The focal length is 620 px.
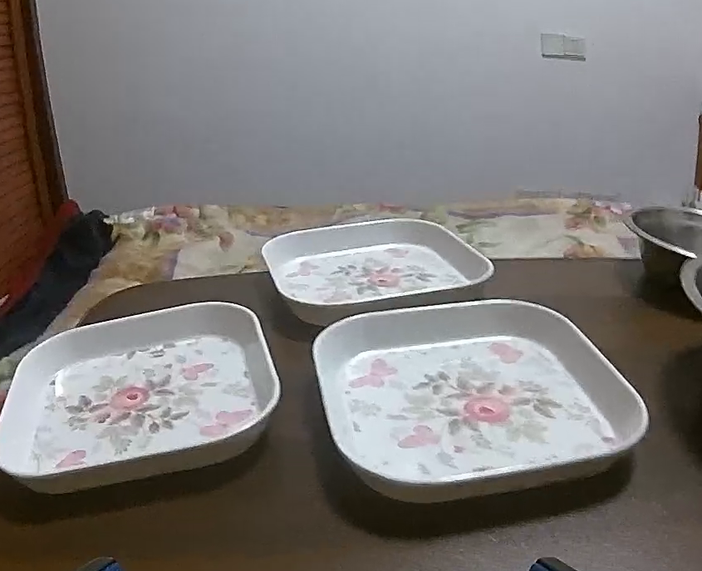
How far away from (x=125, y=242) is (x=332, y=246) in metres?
0.894

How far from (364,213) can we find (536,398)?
120.9cm

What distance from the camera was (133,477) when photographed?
0.264 meters

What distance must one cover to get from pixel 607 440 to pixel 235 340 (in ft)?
0.747

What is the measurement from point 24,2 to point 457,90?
1.443 meters

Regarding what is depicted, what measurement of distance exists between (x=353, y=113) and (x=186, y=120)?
1.902ft

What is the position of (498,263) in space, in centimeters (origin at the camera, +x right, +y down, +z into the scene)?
(11.5, -1.9, 48.3)

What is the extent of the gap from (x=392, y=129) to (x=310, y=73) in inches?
13.55

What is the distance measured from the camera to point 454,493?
0.783ft

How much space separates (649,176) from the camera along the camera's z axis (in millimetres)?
2191

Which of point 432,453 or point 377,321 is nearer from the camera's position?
point 432,453

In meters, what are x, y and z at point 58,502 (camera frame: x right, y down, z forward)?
(-0.137, 0.096, 0.254)

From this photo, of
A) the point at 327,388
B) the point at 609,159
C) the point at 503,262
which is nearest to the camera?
the point at 327,388

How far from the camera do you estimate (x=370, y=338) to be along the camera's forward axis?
356mm

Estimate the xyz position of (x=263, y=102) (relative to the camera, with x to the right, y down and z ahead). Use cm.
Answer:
(-29.5, -64.8, 209.8)

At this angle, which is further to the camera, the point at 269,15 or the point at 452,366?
the point at 269,15

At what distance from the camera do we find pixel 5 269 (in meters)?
1.073

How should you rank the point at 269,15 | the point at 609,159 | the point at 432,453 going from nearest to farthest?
the point at 432,453
the point at 269,15
the point at 609,159

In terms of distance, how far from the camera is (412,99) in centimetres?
210.5

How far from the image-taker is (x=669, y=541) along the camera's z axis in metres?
0.213

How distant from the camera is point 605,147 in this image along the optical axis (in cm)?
215.9

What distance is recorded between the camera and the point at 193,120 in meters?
2.112

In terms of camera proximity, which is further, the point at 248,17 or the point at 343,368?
the point at 248,17
